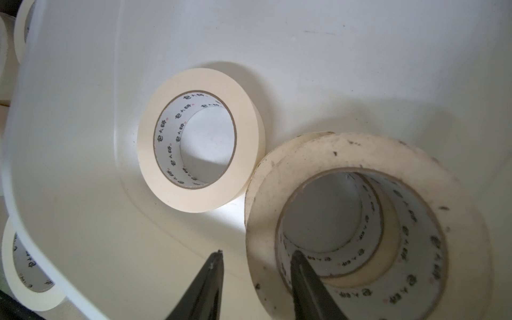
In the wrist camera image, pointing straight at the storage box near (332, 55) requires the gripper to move up.
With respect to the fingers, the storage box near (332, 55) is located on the right.
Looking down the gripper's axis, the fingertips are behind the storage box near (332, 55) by 0.13m.
